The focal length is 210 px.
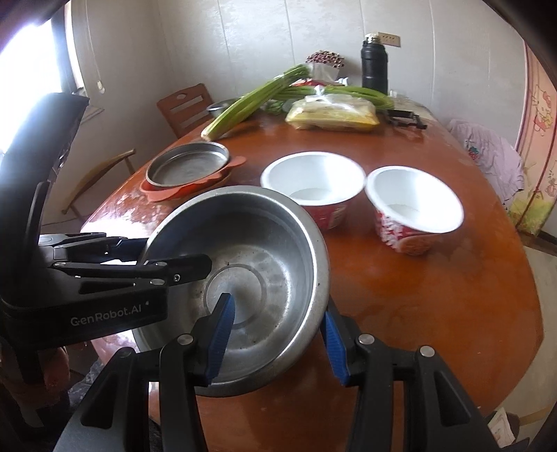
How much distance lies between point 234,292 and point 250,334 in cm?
3.5

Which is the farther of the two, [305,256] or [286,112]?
[286,112]

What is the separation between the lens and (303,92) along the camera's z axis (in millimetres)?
517

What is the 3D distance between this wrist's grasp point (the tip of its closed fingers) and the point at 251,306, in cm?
3.1

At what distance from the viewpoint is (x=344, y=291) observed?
181 mm

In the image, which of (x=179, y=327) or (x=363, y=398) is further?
(x=179, y=327)

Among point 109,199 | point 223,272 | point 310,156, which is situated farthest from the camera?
point 109,199

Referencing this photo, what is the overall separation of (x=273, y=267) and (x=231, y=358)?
0.074 metres

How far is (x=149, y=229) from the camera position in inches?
11.08

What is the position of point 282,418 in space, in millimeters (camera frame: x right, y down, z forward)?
(5, 126, 116)

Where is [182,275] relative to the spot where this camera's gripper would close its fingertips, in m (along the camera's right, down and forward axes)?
(-0.063, -0.016, 0.000)

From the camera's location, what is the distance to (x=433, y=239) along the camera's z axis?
163 mm

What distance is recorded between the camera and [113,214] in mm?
342

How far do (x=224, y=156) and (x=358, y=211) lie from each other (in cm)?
22.7

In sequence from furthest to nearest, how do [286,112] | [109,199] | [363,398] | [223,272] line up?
1. [286,112]
2. [109,199]
3. [223,272]
4. [363,398]

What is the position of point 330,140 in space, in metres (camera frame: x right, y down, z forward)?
(0.113, -0.215, 0.398)

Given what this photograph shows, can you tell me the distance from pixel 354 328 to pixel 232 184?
28.8 cm

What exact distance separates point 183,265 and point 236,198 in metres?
0.063

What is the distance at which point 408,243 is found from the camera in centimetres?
17.6

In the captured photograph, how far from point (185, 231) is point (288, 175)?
145 millimetres

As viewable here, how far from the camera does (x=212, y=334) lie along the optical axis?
0.082 metres

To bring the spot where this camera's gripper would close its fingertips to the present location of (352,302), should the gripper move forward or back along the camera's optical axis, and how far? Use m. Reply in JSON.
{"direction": "forward", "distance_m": 0.042}

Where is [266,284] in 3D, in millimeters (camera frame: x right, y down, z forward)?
(-7, 31, 157)

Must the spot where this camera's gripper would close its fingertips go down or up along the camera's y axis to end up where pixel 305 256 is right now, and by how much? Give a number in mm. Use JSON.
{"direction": "up", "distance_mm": 28}

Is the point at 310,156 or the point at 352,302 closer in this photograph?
the point at 352,302

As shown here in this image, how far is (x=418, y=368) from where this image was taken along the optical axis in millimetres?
57

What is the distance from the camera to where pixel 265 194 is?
146 millimetres
